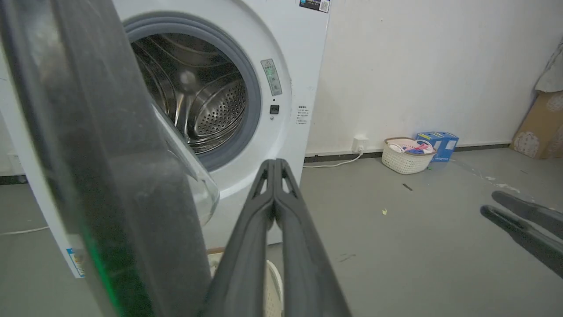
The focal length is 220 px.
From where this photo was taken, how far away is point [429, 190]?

I'd estimate 1154 millimetres.

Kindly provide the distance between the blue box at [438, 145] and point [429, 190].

Just about 449 millimetres.

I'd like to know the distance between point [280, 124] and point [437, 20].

Just about 1224 millimetres.

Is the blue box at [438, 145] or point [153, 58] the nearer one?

Should be point [153, 58].

